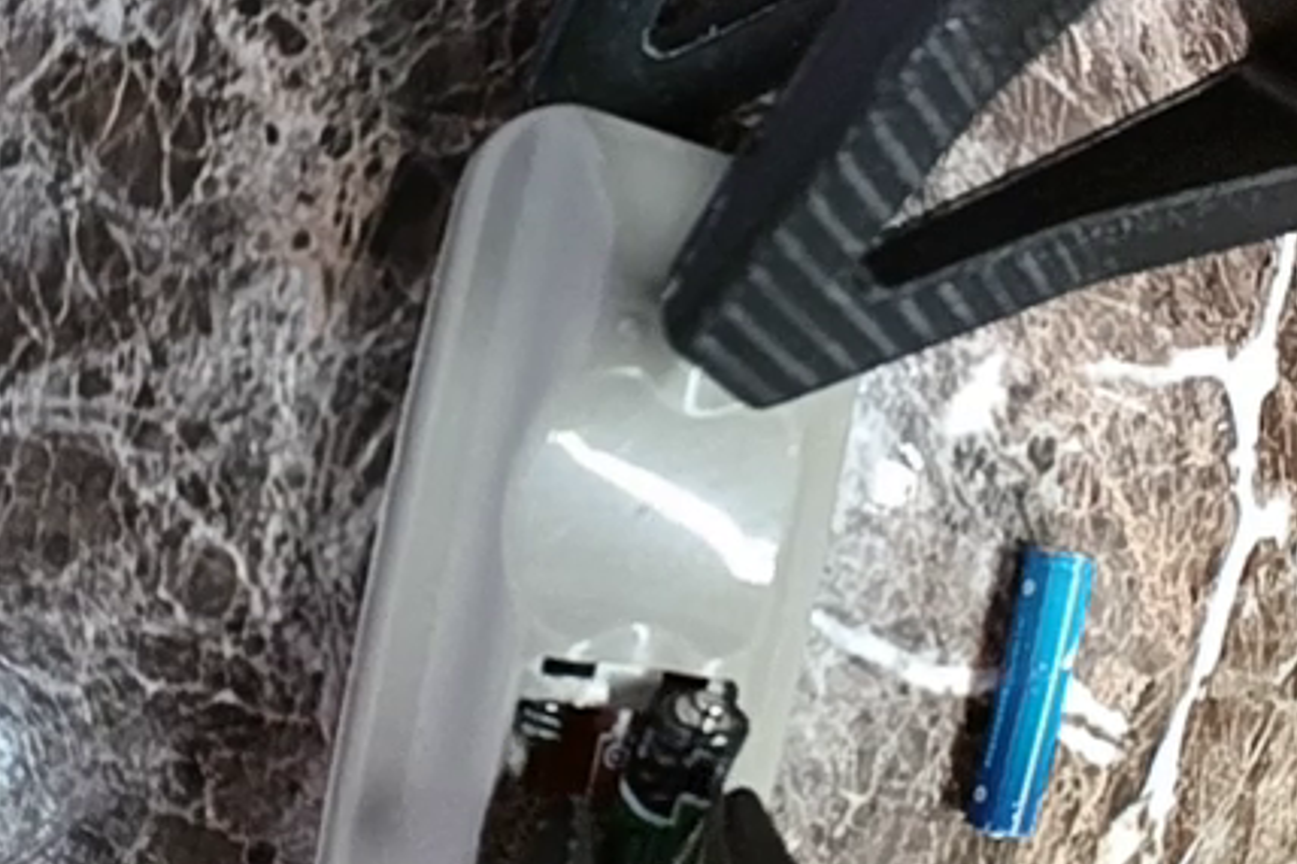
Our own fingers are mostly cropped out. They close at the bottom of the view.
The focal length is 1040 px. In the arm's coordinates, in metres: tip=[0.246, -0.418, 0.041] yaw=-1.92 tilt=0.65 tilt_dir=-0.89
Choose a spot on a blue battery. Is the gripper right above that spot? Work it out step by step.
Blue battery: pixel (1056, 580)
Spot straight below the gripper: (653, 834)
Offset right in the image ≈ 0.069 m
Offset up in the image ≈ 0.016 m
Image right, in the arm's axes = (cos(yaw), sin(yaw)) = (cos(-1.92), sin(-1.92)) = (-0.342, -0.940)
Image up, in the arm's axes = (-sin(yaw), cos(yaw)) = (0.940, -0.342)
Move = offset right × image right + offset up × image up = 0.069 × (-0.342, -0.940) + 0.016 × (0.940, -0.342) = (-0.009, -0.070) m
Target = tip + move = (0.246, -0.418) + (-0.009, -0.070) = (0.237, -0.488) m
Length of the move = √((-0.009)² + (-0.070)²) = 0.071 m
Lined up (within 0.02 m)? 0.071 ≥ 0.02, so no
